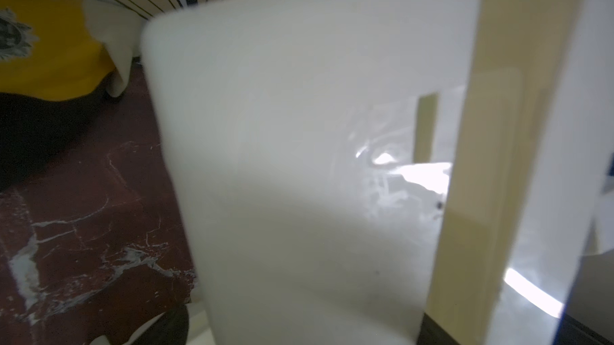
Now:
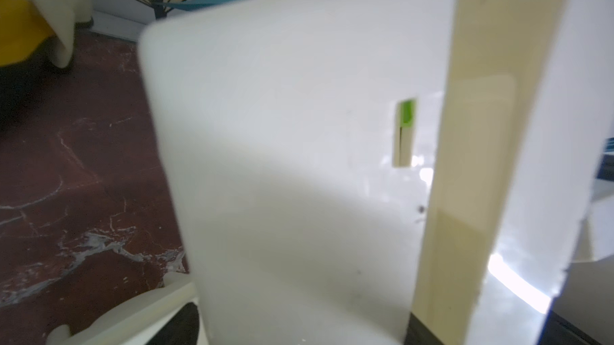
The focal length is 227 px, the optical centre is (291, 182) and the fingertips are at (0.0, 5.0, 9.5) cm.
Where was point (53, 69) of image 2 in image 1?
[108, 99]
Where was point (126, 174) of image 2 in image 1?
[162, 193]
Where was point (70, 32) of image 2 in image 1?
[128, 67]
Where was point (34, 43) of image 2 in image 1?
[99, 79]
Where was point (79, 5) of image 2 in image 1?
[135, 44]
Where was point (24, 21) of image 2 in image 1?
[94, 62]
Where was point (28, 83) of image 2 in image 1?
[89, 112]
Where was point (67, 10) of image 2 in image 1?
[127, 50]
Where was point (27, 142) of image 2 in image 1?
[82, 163]
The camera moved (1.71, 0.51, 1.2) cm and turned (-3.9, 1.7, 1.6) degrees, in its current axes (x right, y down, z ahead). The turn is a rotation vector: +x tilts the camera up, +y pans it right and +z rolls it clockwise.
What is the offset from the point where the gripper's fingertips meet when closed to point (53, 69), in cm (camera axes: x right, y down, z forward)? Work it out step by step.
In image 1: (108, 99)
Lens distortion: small
Without the rotation = (108, 99) rotated by (3.9, -1.7, -1.6) degrees = (89, 84)
Disparity in x = 89 - 53 = 36 px
Pixels from centre = 89 - 291 = -202 px
Depth = (focal length * move right - pixels from centre * move ahead) / disparity = (227 * 1.71 - (-202) * 1.2) / 36 = (388.17 - (-242.4)) / 36 = 630.57 / 36 = 17.5 cm
Right of the camera ≈ -18.4 cm
Down from the camera ≈ -8.2 cm
Offset = (right, down, depth) - fingertips = (-18.4, -8.2, 17.5) - (0.0, 5.0, 9.5) = (-18.4, -13.2, 8.0) cm
Between the fingers? no
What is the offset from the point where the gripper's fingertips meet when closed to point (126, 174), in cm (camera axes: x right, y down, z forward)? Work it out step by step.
In image 1: (162, 193)
Lens distortion: small
Without the rotation = (162, 193) rotated by (3.9, -1.7, -1.6) degrees = (153, 181)
Disparity in x = 153 - 126 = 27 px
Pixels from centre = 153 - 291 = -138 px
Depth = (focal length * move right - pixels from centre * move ahead) / disparity = (227 * 1.71 - (-138) * 1.2) / 27 = (388.17 - (-165.6)) / 27 = 553.77 / 27 = 20.5 cm
Right of the camera = (x - centre x) * depth / focal length = (126 - 291) * 20.5 / 227 = -14.9 cm
Down from the camera = (y - centre y) * depth / focal length = (174 - 182) * 20.5 / 227 = -0.7 cm
Offset = (right, down, depth) - fingertips = (-14.9, -0.7, 20.5) - (0.0, 5.0, 9.5) = (-14.9, -5.7, 11.0) cm
Between the fingers? no
